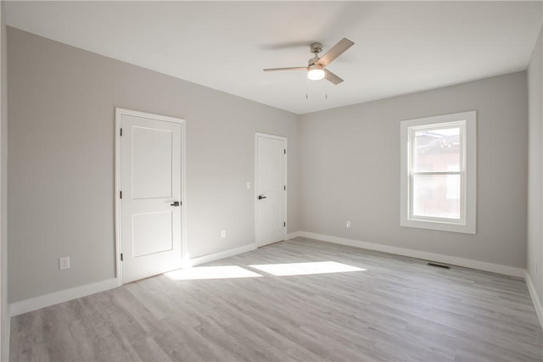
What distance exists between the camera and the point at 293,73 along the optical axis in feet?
11.9

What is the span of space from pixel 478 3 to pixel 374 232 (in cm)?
363

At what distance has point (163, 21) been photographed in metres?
2.46

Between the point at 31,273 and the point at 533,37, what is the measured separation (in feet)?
18.2

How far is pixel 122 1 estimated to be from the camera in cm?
219

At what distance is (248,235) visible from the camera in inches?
192

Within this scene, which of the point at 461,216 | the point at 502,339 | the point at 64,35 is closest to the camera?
the point at 502,339

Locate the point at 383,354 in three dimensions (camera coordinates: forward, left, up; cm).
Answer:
(203, -85, -132)

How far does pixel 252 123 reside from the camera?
16.2ft

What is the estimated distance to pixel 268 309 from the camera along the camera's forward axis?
8.91 feet

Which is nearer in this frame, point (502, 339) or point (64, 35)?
point (502, 339)

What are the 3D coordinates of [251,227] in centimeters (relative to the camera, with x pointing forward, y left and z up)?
(495, 37, -86)

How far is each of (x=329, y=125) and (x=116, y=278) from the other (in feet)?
14.6

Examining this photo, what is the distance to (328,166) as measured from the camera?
218 inches

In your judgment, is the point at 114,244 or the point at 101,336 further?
the point at 114,244

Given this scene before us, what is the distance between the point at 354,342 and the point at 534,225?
2.51 meters

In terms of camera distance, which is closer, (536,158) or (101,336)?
(101,336)

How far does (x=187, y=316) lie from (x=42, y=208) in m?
1.83

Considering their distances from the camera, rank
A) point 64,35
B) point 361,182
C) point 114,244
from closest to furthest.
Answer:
1. point 64,35
2. point 114,244
3. point 361,182

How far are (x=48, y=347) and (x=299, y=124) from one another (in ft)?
17.3

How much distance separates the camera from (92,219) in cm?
304

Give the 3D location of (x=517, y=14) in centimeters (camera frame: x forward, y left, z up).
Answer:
(233, -215, 145)

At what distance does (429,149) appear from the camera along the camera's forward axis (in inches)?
172
